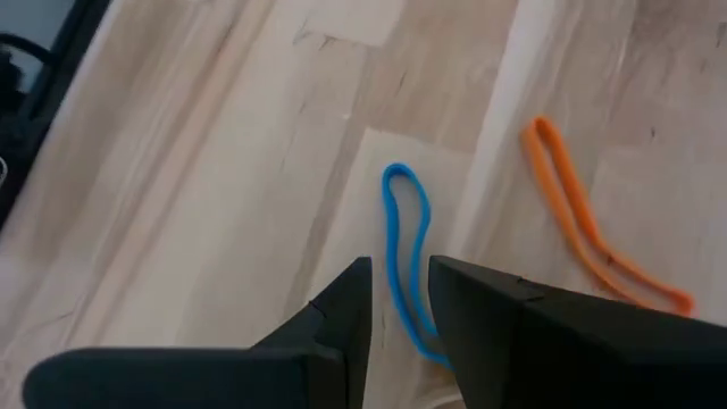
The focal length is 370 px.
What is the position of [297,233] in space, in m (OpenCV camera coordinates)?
(-0.026, 0.010, 0.141)

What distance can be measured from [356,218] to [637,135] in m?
0.108

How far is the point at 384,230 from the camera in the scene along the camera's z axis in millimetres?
137

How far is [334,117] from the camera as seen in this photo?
0.148 m

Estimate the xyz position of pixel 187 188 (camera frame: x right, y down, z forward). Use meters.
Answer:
(-0.073, -0.008, 0.150)

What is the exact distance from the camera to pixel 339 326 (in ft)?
0.210

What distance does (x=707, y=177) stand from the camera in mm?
128

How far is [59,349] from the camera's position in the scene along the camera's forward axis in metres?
0.143

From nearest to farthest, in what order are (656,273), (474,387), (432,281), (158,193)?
(474,387)
(432,281)
(656,273)
(158,193)

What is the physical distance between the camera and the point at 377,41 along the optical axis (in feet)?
0.501

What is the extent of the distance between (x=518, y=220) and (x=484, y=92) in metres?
0.052

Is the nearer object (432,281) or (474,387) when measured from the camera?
(474,387)

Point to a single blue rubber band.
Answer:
(403, 232)

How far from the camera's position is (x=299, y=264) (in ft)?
0.454

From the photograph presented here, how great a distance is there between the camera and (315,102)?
0.150m

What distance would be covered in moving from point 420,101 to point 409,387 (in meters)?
0.106

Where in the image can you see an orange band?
(586, 222)

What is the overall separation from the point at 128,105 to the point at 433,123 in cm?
13.2
